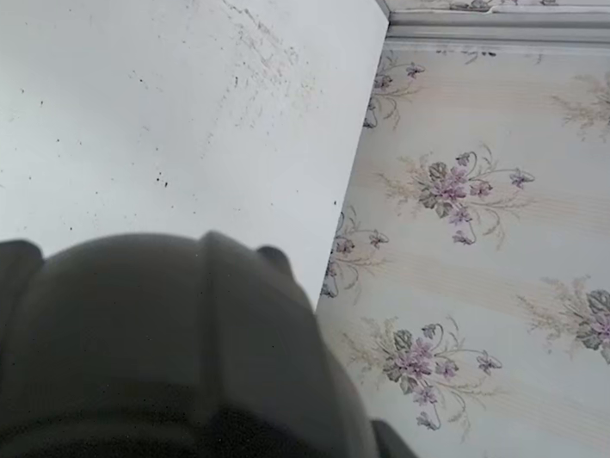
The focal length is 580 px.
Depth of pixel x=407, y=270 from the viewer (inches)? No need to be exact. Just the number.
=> 33
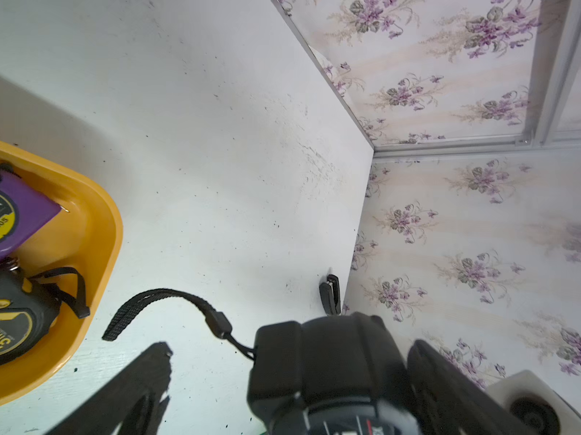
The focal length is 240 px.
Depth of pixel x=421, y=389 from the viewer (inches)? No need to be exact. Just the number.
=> 3
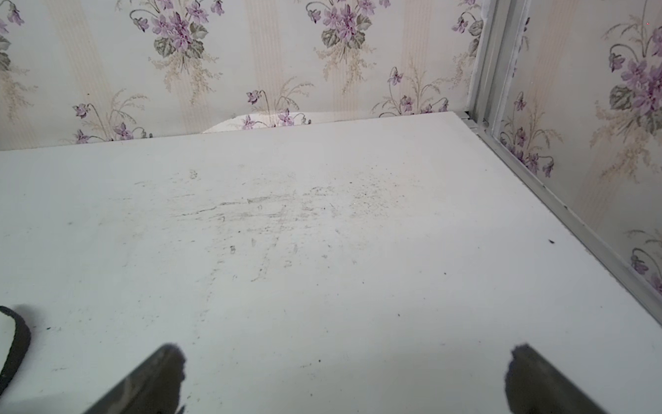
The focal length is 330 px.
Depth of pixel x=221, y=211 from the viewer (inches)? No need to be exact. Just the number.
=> 13
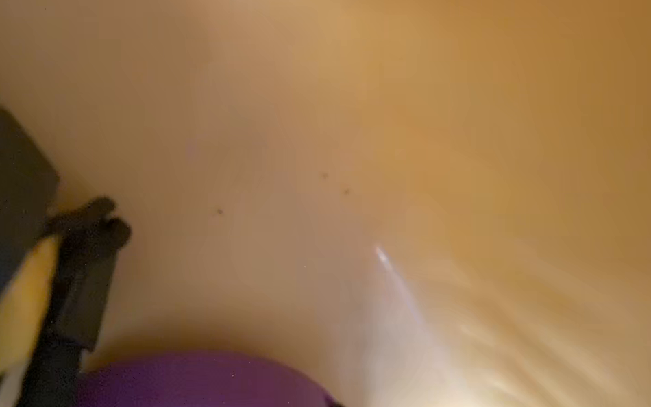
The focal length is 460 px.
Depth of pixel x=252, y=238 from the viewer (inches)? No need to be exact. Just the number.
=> 3
